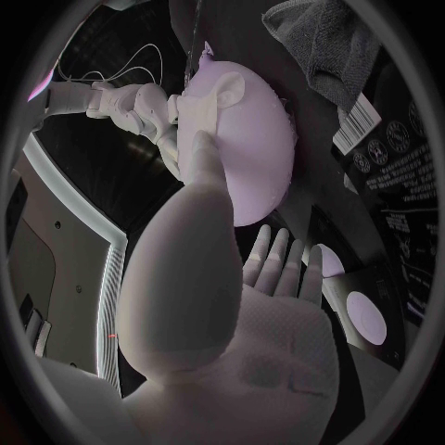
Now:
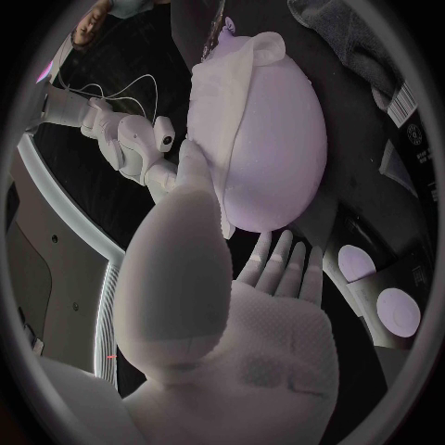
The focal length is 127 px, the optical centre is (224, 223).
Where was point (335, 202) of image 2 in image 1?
[310, 205]
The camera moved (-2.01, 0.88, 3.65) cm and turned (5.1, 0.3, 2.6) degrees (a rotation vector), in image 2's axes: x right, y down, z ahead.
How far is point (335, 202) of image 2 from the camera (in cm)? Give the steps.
Same point in image 1: (310, 205)
Lens distortion: too large to triangulate
Depth ≈ 12.7 cm
